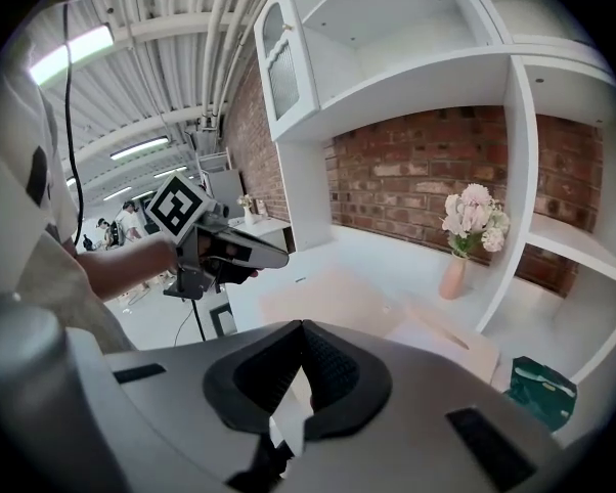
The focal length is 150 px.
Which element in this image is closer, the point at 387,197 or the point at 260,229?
the point at 387,197

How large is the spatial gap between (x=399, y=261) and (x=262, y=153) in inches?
61.10

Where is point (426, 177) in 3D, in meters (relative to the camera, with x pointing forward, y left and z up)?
(0.428, -0.400, 0.234)

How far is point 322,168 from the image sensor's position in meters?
0.699

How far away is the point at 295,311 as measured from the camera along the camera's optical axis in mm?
405

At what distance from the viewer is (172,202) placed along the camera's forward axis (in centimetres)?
13.5

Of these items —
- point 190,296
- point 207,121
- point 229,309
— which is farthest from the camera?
point 207,121

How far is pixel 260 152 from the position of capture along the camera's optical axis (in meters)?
1.438

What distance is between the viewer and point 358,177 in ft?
2.161

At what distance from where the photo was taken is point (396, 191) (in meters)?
0.539

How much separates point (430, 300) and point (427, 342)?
5.51 inches

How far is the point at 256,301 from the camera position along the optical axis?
464mm

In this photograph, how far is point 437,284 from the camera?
39.0cm

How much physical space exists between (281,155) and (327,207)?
1.089 feet

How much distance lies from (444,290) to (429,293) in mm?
45

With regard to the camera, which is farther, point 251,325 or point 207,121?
point 207,121

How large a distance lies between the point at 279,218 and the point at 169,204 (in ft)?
4.799

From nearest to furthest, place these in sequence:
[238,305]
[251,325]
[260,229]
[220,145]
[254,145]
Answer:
[251,325] → [238,305] → [260,229] → [254,145] → [220,145]

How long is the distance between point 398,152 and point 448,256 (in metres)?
0.394

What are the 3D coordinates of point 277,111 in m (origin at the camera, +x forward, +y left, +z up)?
(0.461, 0.108, 0.496)

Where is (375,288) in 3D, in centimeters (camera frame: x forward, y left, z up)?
(43.7, -20.2, -12.7)

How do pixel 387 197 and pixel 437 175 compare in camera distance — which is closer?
pixel 437 175

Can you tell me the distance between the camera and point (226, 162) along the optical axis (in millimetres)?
2651
